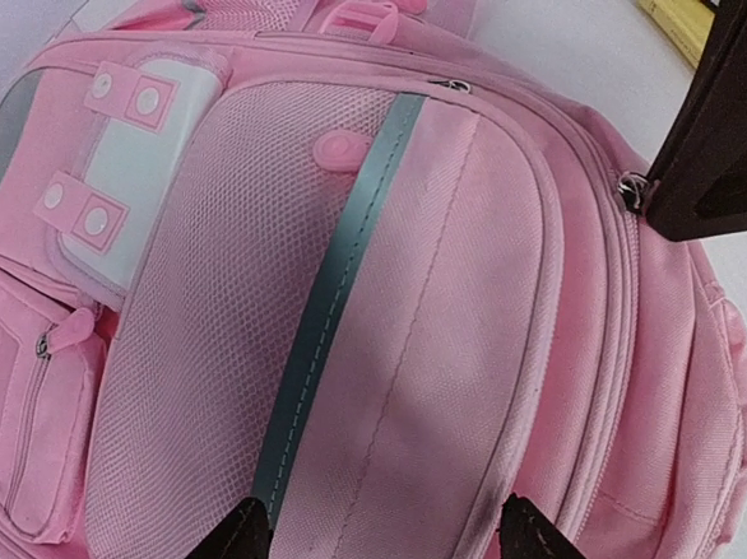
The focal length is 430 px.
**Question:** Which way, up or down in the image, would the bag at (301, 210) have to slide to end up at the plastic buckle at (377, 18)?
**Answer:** up

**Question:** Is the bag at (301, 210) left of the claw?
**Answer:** Yes

